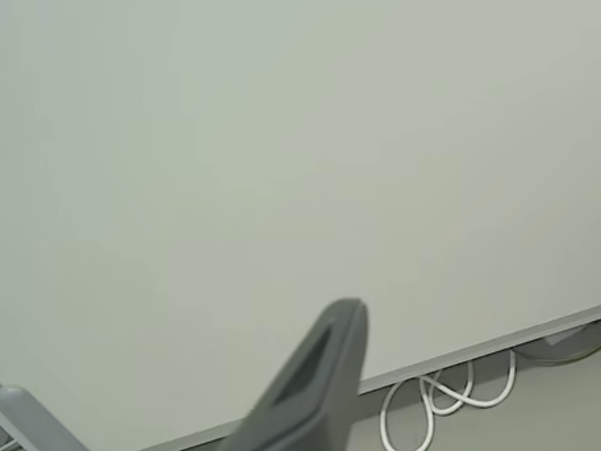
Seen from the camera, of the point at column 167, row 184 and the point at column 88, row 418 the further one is the point at column 88, row 418.
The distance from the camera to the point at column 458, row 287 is 0.743 m.
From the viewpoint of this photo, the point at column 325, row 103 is 0.673 m away.
